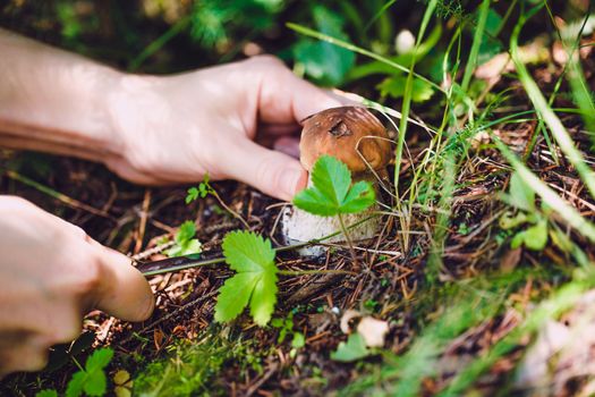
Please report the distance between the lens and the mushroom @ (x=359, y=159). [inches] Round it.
The depth is 13 inches.
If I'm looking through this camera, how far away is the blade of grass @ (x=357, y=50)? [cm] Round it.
About 38 centimetres from the camera.
